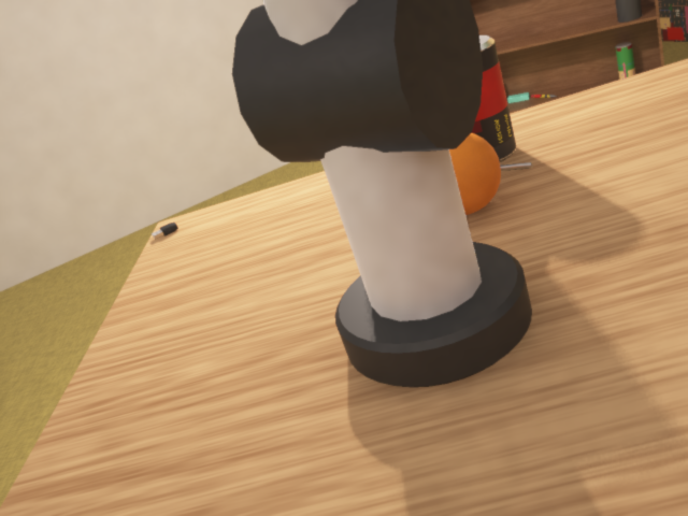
I'm checking: the spot at pixel (152, 456) further than 10 in from the camera?
Answer:
yes
How far into the scene is the spot at pixel (337, 187), counting from the camera (inches)? Number only.
Answer:
16.1
What's the length of the vector from the spot at pixel (363, 280) to the spot at pixel (152, 456) (inches)? Number only.
Answer:
7.3
